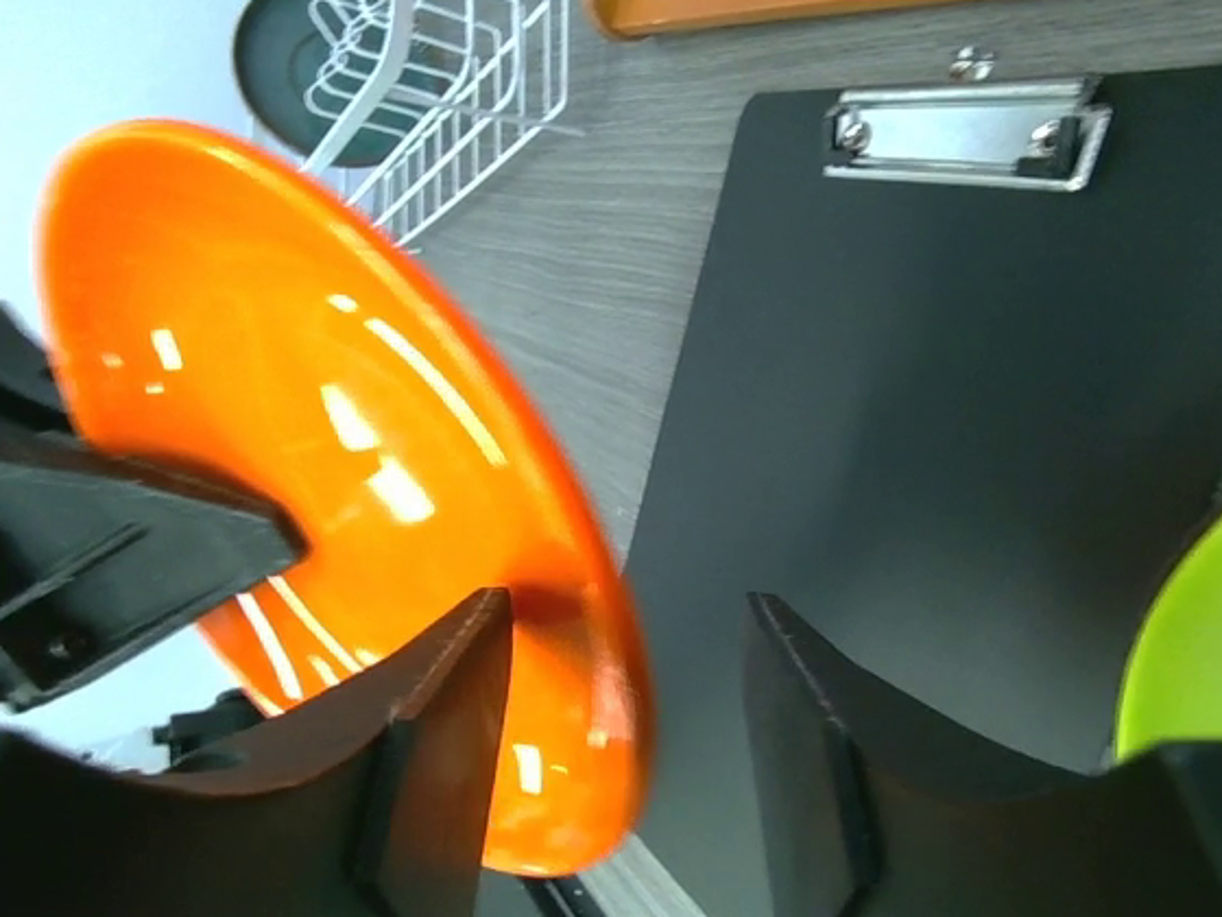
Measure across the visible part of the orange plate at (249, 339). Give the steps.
Physical size ≈ 13.8 cm
Edge pixels: (109, 130), (594, 858)
Apparent size = √((594 − 109)² + (858 − 130)²) = 875 px
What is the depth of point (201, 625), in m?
0.205
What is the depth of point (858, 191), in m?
0.290
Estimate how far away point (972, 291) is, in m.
0.252
